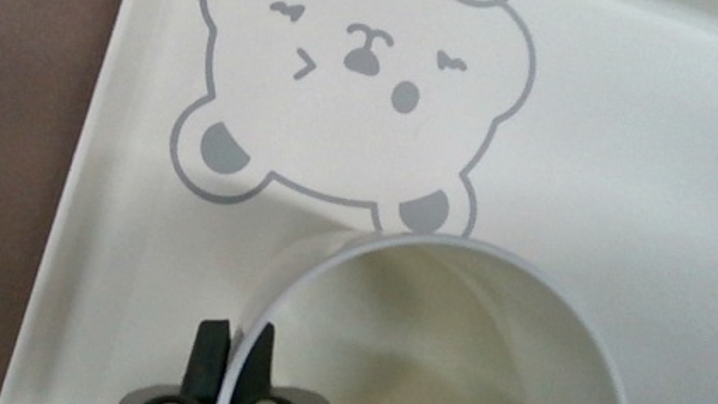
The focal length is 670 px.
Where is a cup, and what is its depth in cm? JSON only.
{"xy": [460, 374], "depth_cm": 18.0}
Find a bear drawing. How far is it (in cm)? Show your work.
Location: (356, 76)
Edges: (204, 42), (522, 102)
Apparent size = √((522 − 204)² + (102 − 42)²) = 324 px
Actual size ≈ 9.7 cm
Depth = focal length × actual size ÷ apparent size = 670 × 9.7 ÷ 324 = 20.1 cm
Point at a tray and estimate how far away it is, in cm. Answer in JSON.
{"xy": [682, 144], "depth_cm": 20.4}
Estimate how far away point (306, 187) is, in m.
0.195
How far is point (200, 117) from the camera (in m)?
0.193
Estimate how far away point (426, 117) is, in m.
0.198
